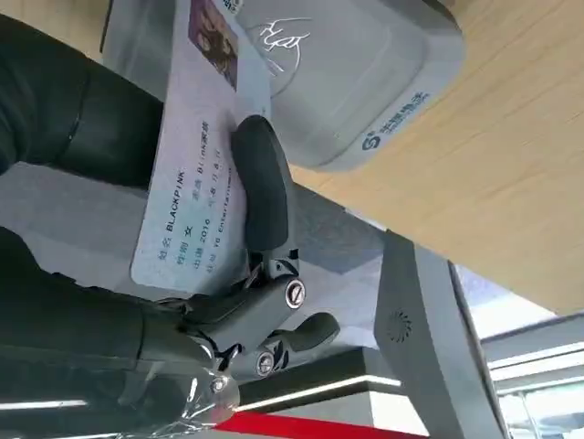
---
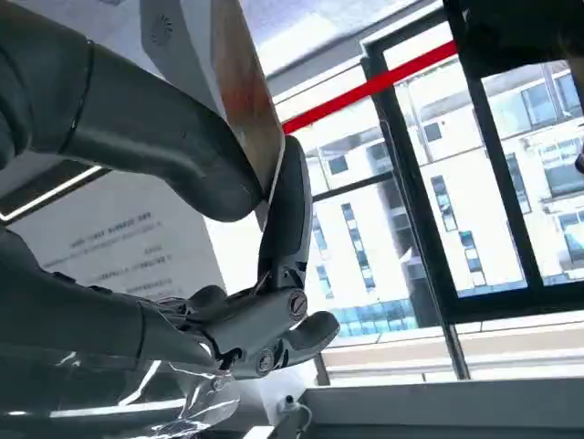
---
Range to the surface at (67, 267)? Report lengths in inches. Approximately 152.2 inches.
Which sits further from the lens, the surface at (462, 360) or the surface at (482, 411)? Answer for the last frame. The more distant is the surface at (462, 360).
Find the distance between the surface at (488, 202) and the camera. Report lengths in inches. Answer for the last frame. Around 132.4 inches.
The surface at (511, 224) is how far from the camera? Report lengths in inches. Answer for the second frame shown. Estimated at 129.3 inches.
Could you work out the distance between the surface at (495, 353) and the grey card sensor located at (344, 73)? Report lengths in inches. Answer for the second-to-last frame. I get 143.7 inches.
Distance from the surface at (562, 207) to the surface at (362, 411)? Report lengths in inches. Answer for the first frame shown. Just about 122.2 inches.
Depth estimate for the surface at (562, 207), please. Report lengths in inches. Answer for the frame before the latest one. That's 11.5 inches.
